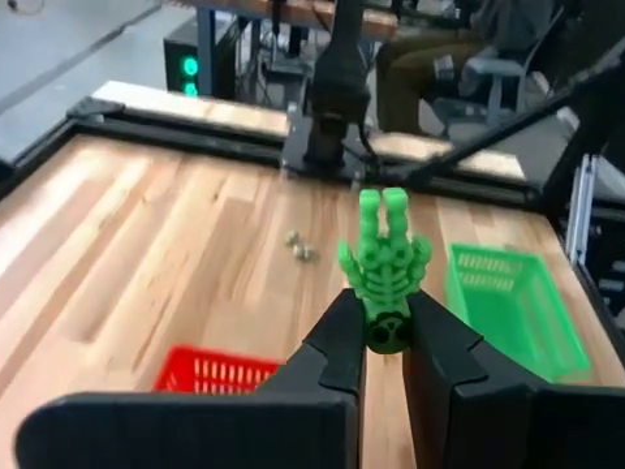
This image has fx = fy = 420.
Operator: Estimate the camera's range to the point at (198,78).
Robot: The camera is separated from the point at (198,78) by 69.3 in.
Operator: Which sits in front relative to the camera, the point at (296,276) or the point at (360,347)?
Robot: Out of the point at (296,276) and the point at (360,347), closest to the camera is the point at (360,347).
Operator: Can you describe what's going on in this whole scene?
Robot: A dark gripper reaches over a light wooden tabletop with a black frame around it. A red basket sits on the left and a green one on the right, with a few small items lying further back. Beyond the table there is a seated person, a chair and a dark box with glowing green lights.
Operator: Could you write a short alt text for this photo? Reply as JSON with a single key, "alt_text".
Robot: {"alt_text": "View from a gripper over a wooden work table with colourful baskets on it"}
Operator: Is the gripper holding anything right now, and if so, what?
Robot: Yes, it is holding a small green toy shaped like a skeleton hand.
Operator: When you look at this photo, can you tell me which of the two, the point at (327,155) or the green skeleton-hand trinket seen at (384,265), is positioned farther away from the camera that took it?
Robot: Of the point at (327,155) and the green skeleton-hand trinket seen at (384,265), the camera is farther from the point at (327,155).
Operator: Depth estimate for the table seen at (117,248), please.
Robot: The table seen at (117,248) appears at a camera distance of 18.9 in.
